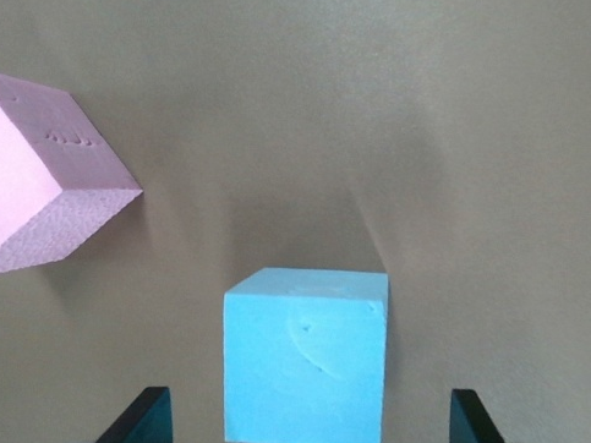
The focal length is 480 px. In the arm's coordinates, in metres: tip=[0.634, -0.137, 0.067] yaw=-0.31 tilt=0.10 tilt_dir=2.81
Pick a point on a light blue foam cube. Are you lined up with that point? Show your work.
Light blue foam cube: pixel (305, 329)
Going straight down, the gripper lands at: (316, 400)
Error right in the image ~ -0.003 m
Error up in the image ~ 0.027 m
Image right, in the arm's axes = (cos(yaw), sin(yaw)) = (cos(-0.31), sin(-0.31)) = (0.952, -0.305)
Image up, in the arm's axes = (-sin(yaw), cos(yaw)) = (0.305, 0.952)
Move = error right * image right + error up * image up = -0.003 * (0.952, -0.305) + 0.027 * (0.305, 0.952) = (0.005, 0.027) m
New position = tip + move = (0.634, -0.137) + (0.005, 0.027) = (0.639, -0.110) m
Distance to move = sqrt(0.005**2 + 0.027**2) = 0.027 m
Lined up (within 0.02 m)? 0.027 >= 0.02, so no
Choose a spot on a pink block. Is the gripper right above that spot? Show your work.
Pink block: pixel (36, 181)
Going straight down, the gripper lands at: (316, 400)
Error right in the image ~ -0.107 m
Error up in the image ~ 0.083 m
Image right, in the arm's axes = (cos(yaw), sin(yaw)) = (cos(-0.31), sin(-0.31)) = (0.952, -0.305)
Image up, in the arm's axes = (-sin(yaw), cos(yaw)) = (0.305, 0.952)
Move = error right * image right + error up * image up = -0.107 * (0.952, -0.305) + 0.083 * (0.305, 0.952) = (-0.077, 0.112) m
New position = tip + move = (0.634, -0.137) + (-0.077, 0.112) = (0.557, -0.025) m
Distance to move = sqrt((-0.077)**2 + 0.112**2) = 0.136 m
Lined up (within 0.02 m)? 0.136 >= 0.02, so no
